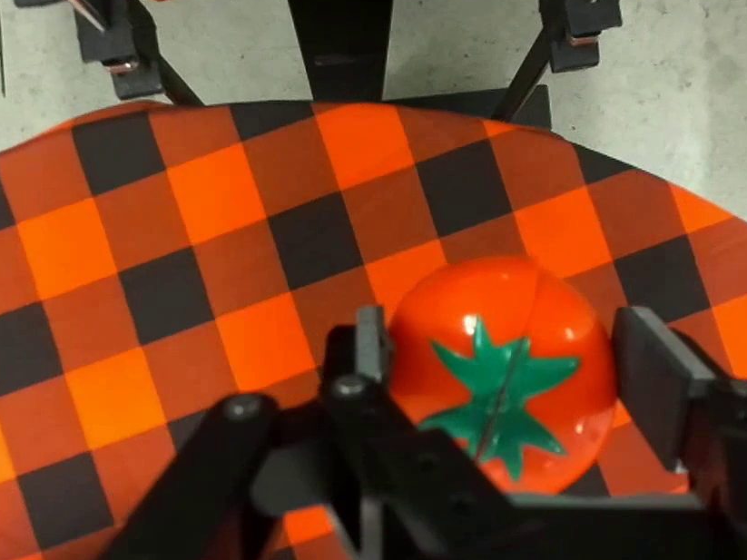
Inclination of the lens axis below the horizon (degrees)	89°
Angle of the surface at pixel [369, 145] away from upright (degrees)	90°
